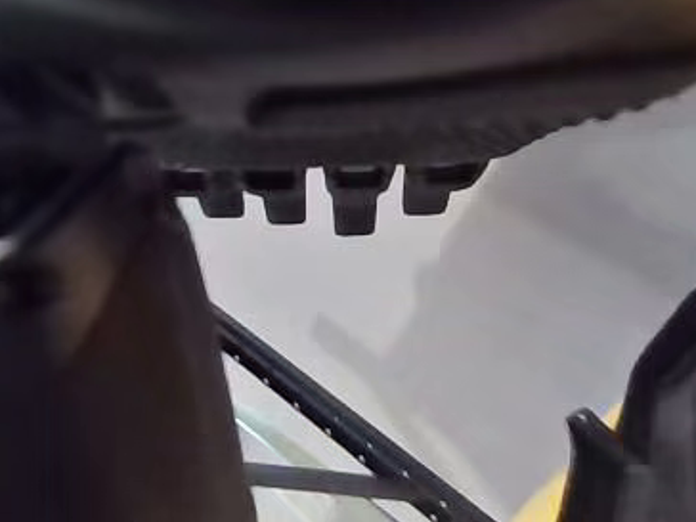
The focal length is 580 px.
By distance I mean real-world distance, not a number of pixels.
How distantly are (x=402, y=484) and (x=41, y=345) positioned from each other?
2.569 ft

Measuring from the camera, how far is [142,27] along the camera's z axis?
50 millimetres

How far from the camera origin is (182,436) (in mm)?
67

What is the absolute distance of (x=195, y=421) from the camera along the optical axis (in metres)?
0.069

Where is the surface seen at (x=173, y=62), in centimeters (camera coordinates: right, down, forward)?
(-1.6, -1.9, 5.3)

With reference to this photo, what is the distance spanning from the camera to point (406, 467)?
2.572 ft

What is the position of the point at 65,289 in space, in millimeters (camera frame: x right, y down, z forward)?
(-27, 3, 52)

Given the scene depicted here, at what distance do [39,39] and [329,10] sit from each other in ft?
0.088

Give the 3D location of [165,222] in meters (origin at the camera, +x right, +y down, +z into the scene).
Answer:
(-0.021, -0.004, 0.063)

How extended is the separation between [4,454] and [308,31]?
0.048 m

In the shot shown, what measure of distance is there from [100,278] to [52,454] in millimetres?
18

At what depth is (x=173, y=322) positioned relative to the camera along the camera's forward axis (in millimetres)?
65

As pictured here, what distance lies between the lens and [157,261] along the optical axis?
2.46 inches

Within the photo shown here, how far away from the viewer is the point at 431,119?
0.064 metres

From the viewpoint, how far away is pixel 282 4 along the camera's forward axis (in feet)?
0.166

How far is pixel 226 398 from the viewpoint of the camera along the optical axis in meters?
0.077

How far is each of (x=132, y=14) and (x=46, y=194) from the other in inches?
0.73
